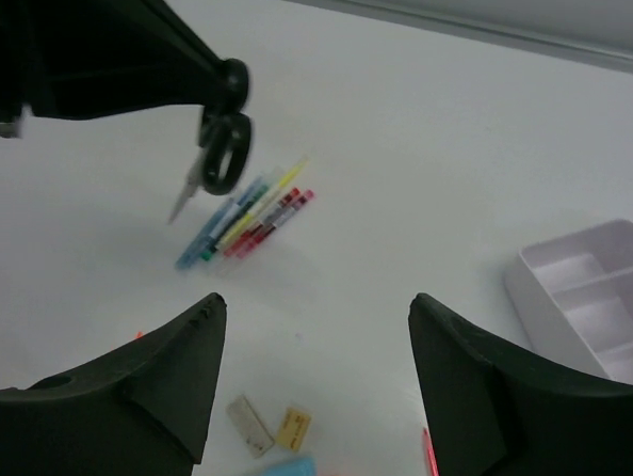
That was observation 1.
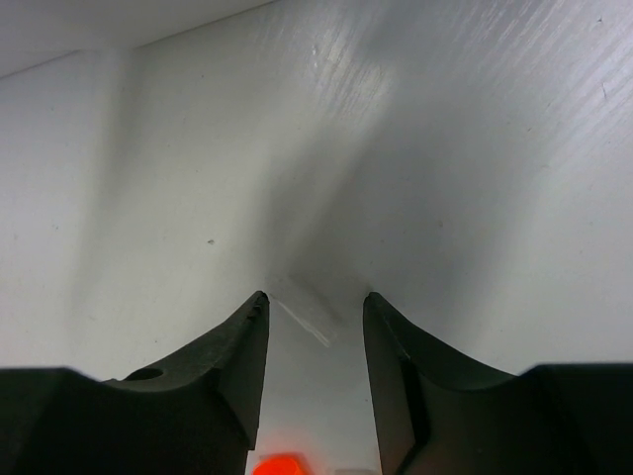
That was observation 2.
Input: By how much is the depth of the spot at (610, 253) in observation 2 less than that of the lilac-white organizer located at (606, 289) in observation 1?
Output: 8.9 in
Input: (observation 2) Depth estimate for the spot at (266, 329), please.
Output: 5.3 in
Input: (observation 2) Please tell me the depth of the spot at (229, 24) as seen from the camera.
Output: 4.6 in
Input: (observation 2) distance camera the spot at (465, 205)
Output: 5.0 in
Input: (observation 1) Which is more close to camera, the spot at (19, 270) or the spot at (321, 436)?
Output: the spot at (321, 436)
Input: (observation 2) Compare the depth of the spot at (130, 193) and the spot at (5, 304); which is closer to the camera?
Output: the spot at (130, 193)
